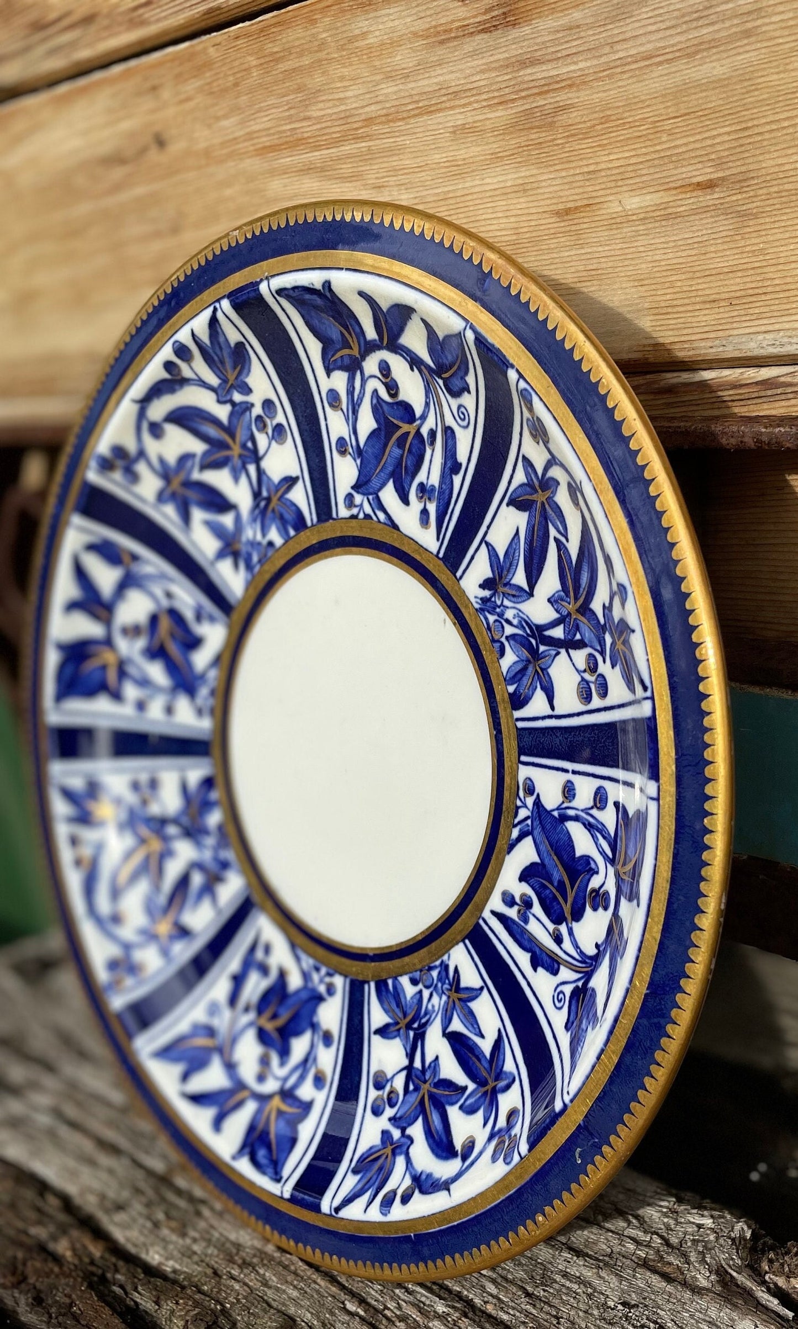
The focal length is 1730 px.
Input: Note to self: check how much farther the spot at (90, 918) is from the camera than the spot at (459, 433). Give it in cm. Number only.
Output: 9.6
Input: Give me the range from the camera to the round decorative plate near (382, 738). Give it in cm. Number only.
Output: 37.9
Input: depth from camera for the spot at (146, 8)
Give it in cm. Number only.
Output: 41.5
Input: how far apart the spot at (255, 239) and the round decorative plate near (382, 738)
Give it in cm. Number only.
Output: 11.0
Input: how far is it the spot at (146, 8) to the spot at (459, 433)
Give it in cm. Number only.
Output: 14.5
